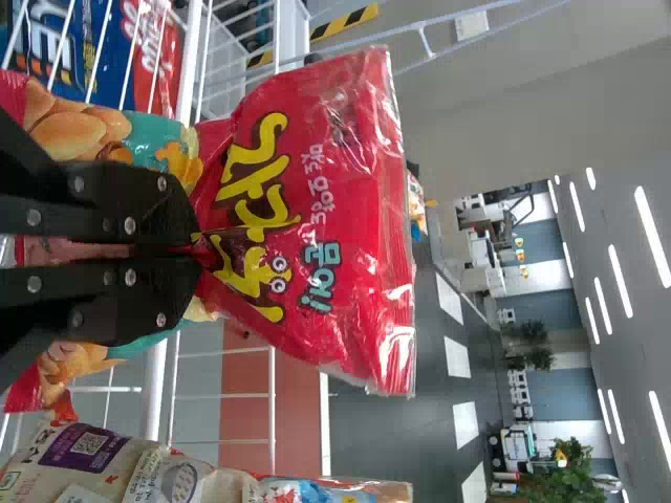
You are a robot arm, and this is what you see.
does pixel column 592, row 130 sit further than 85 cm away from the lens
yes

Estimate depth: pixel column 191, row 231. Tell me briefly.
Roughly 17 cm from the viewpoint.

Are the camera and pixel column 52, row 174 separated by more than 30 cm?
no

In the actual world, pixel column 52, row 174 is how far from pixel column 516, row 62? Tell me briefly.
Around 164 cm, point to point.

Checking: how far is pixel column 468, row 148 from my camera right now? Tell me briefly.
It's about 178 cm away.

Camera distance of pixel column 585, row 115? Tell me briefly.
Around 161 cm.

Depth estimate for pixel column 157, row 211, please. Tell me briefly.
Estimated at 15 cm.

